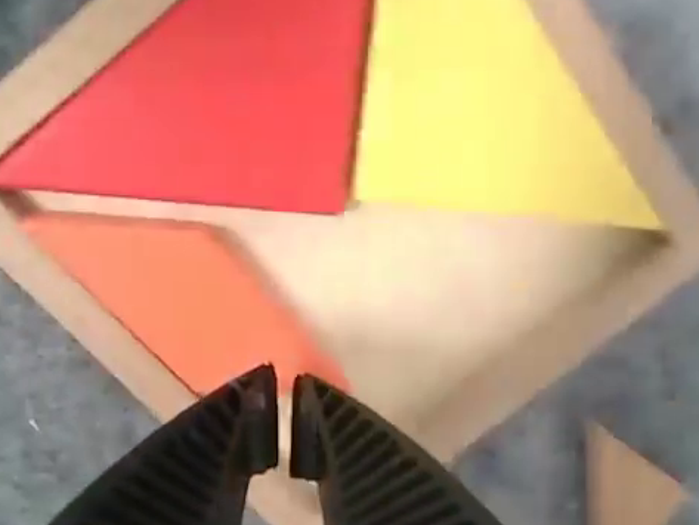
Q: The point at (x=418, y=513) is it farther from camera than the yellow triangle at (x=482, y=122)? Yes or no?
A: No.
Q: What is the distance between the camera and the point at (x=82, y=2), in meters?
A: Roughly 0.127 meters from the viewpoint.
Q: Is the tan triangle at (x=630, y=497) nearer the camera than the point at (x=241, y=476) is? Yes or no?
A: No.
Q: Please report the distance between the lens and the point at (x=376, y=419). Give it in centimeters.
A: Its depth is about 11.2 centimeters.
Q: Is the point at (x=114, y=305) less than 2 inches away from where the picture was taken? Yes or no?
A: No.
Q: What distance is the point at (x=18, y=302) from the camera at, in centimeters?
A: Roughly 14.0 centimeters from the viewpoint.
